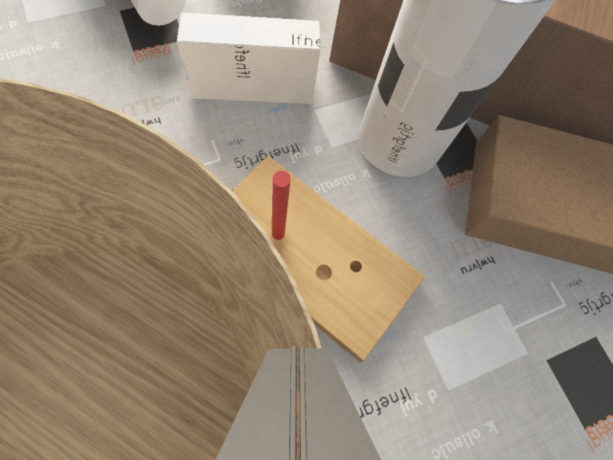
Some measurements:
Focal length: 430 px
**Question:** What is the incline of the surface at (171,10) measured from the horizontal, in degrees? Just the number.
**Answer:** 90

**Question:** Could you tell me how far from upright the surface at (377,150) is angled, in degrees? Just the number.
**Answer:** 0

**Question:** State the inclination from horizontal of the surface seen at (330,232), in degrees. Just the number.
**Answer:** 0

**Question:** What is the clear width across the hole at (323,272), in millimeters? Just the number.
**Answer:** 9

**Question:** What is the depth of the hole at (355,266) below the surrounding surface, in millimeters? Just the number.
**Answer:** 8

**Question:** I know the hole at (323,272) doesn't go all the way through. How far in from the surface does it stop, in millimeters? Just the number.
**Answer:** 4

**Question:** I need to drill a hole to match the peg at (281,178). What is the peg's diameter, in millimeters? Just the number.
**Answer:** 7

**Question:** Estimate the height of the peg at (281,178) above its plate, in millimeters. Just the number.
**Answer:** 65

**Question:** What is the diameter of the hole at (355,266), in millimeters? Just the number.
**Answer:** 7

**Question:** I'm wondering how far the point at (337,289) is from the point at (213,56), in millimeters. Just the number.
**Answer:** 146

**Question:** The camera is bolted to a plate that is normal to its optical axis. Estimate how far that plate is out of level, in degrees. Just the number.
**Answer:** 21

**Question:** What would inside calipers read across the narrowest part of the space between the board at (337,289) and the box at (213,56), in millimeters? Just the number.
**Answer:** 44

